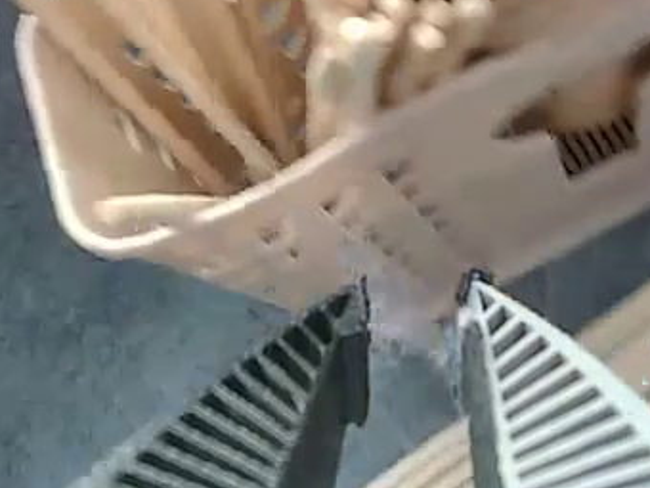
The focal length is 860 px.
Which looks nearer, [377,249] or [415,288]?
[377,249]

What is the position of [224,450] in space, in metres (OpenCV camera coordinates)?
(-0.011, 0.023, 0.099)

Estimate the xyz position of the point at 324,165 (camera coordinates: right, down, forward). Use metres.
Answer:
(0.000, -0.016, 0.174)

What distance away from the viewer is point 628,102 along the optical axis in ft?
0.73

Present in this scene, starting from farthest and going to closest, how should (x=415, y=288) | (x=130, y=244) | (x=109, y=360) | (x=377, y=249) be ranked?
(x=109, y=360), (x=415, y=288), (x=377, y=249), (x=130, y=244)

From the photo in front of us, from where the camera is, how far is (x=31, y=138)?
402mm

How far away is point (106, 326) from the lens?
0.36 metres

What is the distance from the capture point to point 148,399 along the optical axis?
0.34m

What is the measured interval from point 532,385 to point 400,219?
0.12 metres

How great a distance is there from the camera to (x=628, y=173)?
260 mm

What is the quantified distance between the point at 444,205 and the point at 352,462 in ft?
0.40

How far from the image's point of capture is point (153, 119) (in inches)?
8.65

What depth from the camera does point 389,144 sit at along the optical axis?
178mm

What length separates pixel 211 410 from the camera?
0.346 feet

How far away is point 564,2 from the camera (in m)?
0.15

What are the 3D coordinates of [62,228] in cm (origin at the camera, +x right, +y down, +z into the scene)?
(-11.2, -0.7, 38.2)

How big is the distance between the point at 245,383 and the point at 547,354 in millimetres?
38

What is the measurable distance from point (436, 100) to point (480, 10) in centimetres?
3.2

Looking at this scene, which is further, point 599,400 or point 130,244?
point 130,244

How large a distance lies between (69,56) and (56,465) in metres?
0.20

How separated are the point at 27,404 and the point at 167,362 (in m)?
0.06

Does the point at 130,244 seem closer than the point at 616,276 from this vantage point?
Yes

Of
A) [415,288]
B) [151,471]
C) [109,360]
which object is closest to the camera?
[151,471]
